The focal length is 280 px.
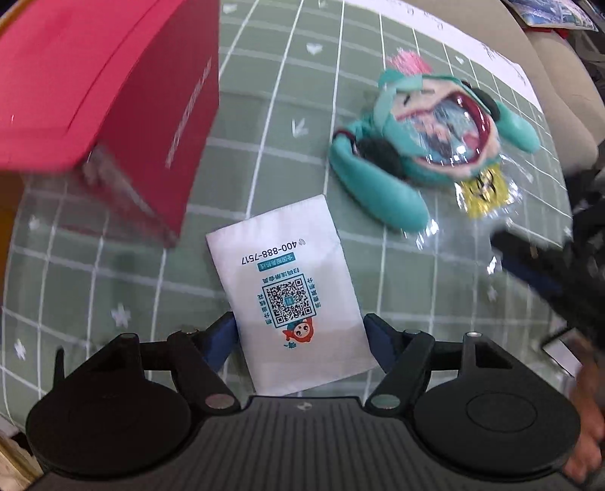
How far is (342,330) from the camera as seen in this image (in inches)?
5.35

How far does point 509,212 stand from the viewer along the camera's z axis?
0.792ft

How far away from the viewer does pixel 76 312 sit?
14.0cm

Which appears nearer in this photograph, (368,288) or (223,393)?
(223,393)

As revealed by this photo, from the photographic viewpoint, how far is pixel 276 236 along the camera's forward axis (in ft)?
0.450

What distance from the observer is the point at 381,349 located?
0.381 ft

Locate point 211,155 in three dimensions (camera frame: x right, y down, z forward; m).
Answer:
(-0.064, -0.067, 0.180)

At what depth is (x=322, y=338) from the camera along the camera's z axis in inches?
5.35

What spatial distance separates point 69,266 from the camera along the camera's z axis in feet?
0.471

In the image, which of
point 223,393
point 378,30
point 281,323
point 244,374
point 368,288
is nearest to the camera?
point 223,393

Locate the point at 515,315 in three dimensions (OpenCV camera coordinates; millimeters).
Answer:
(215, 63, 221)

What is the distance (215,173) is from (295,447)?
0.171 meters

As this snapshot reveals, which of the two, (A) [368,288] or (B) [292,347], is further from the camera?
(A) [368,288]

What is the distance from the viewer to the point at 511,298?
222 millimetres

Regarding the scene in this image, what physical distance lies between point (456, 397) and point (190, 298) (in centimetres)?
15.1

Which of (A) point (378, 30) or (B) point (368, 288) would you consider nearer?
(B) point (368, 288)

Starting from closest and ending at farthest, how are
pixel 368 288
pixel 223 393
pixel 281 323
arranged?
pixel 223 393 → pixel 281 323 → pixel 368 288

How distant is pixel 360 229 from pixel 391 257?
0.099 ft

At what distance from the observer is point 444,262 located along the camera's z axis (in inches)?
8.18

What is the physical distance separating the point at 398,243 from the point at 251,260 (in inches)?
4.55

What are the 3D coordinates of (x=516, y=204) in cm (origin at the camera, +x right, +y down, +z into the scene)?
(23.8, -5.3, 24.7)

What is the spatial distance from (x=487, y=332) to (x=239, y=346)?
0.211 m

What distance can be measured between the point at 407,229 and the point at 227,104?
164mm
